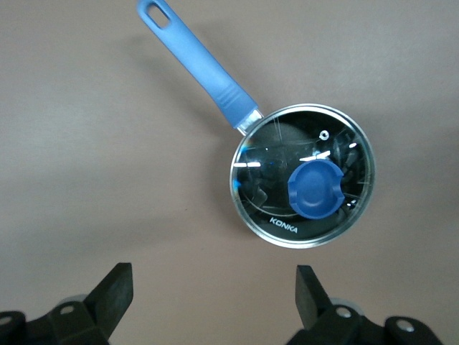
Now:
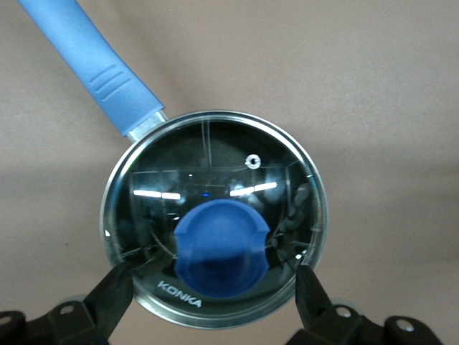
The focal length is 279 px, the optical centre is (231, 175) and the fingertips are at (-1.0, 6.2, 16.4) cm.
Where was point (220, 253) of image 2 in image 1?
[314, 192]
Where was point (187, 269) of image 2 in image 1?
[296, 203]
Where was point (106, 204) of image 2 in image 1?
[232, 173]
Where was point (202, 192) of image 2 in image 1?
[295, 158]
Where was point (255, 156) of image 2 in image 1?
[325, 131]
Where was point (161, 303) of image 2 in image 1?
[270, 235]
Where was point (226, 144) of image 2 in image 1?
[304, 125]
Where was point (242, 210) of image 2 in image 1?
[325, 164]
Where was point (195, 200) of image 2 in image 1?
[292, 163]
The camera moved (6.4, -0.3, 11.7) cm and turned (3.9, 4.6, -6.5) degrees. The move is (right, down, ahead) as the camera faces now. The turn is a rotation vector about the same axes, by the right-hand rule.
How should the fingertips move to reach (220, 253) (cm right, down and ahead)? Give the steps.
Match in image 1: (314, 192)
Lens distortion: small
Without the rotation = (314, 192) rotated by (-3.9, -4.6, 6.5) degrees = (287, 219)
Disparity in x = 287 − 220 = 67 px
Pixels from centre = 287 − 231 = 56 px
Depth = (focal length × move right − pixels from centre × move ahead) ÷ disparity = (279 × 6.4 − 56 × 11.7) ÷ 67 = (1785.6 − 655.2) ÷ 67 = 1130.4 ÷ 67 = 16.9 cm
Right of the camera = (x − centre x) × depth ÷ focal length = (220 − 231) × 16.9 ÷ 279 = -0.7 cm
Down from the camera = (y − centre y) × depth ÷ focal length = (253 − 175) × 16.9 ÷ 279 = 4.7 cm
Offset = (right, down, depth) − fingertips = (-0.7, 4.7, 16.9) − (-1.0, 6.2, 16.4) = (0.3, -1.5, 0.5) cm
Would closing now pinch that exact spot? maybe
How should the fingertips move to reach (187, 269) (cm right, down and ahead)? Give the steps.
Match in image 1: (296, 203)
Lens distortion: small
Without the rotation = (296, 203) rotated by (-3.9, -4.6, 6.5) degrees = (269, 228)
Disparity in x = 269 − 187 = 82 px
Pixels from centre = 269 − 231 = 38 px
Depth = (focal length × move right − pixels from centre × move ahead) ÷ disparity = (279 × 6.4 − 38 × 11.7) ÷ 82 = (1785.6 − 444.6) ÷ 82 = 1341 ÷ 82 = 16.4 cm
Right of the camera = (x − centre x) × depth ÷ focal length = (187 − 231) × 16.4 ÷ 279 = -2.6 cm
Down from the camera = (y − centre y) × depth ÷ focal length = (269 − 175) × 16.4 ÷ 279 = 5.5 cm
Offset = (right, down, depth) − fingertips = (-2.6, 5.5, 16.4) − (-1.0, 6.2, 16.4) = (-1.6, -0.7, 0.0) cm
Would closing now pinch that exact spot? yes
